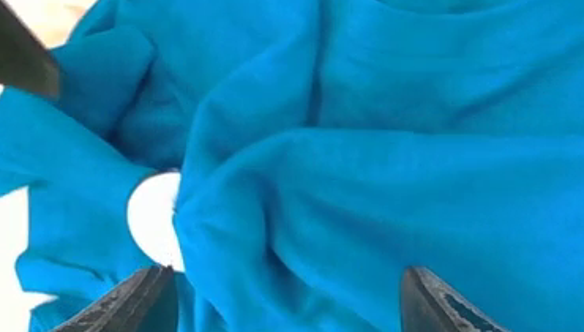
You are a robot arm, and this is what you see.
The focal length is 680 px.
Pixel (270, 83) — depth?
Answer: Around 26.3 cm
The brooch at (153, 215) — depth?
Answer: Around 24.6 cm
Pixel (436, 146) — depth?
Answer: Around 24.0 cm
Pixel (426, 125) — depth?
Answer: Around 25.9 cm
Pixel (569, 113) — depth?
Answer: Around 24.3 cm
